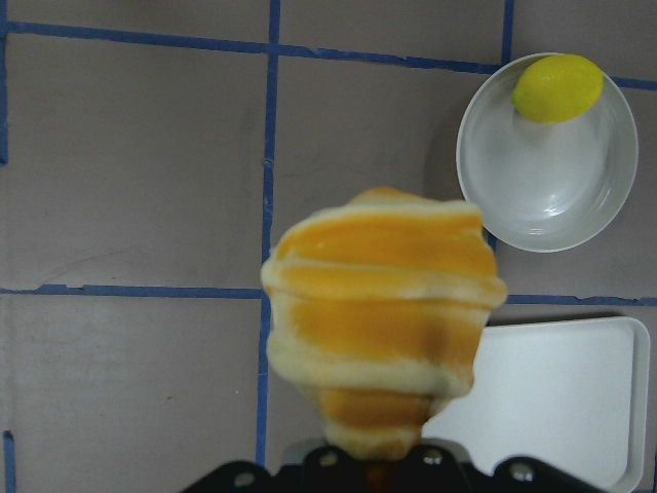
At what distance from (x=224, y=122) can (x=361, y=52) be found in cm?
15.1

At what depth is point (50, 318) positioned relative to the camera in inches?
17.95

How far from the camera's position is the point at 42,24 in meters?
0.428

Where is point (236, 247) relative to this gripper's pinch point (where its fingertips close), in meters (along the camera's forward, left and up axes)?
(0.313, 0.105, 0.057)

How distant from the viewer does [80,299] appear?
458 mm

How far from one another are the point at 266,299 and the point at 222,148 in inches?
6.10

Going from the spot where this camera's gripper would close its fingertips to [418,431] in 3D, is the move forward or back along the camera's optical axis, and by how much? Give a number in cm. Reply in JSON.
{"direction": "back", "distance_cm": 3.1}

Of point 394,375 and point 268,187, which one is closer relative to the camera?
point 394,375

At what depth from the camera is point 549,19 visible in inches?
19.31

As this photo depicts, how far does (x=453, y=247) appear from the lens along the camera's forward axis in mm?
136

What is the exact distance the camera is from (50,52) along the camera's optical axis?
431 millimetres

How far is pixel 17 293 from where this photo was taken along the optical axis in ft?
1.473

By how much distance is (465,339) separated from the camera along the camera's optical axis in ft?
0.439

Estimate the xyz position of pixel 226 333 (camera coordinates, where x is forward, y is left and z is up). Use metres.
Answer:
(0.481, 0.105, -0.087)

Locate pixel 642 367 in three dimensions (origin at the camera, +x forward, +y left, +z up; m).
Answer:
(0.544, -0.356, -0.138)

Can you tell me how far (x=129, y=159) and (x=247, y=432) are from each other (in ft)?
0.976

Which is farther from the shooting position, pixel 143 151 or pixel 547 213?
pixel 547 213

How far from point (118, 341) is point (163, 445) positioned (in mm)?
117

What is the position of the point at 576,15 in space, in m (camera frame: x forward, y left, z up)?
(0.494, -0.256, 0.240)

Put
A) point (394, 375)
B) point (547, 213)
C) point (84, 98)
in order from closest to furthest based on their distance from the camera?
point (394, 375), point (84, 98), point (547, 213)

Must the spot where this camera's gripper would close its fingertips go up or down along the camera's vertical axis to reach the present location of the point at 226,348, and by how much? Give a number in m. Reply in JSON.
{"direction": "down", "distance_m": 0.046}

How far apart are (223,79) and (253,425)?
1.140 feet

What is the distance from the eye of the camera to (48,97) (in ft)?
1.427

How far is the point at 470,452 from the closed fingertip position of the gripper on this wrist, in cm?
43.2

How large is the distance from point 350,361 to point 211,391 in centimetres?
39.8

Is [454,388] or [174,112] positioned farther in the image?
[174,112]

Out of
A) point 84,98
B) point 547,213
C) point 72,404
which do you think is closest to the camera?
point 84,98
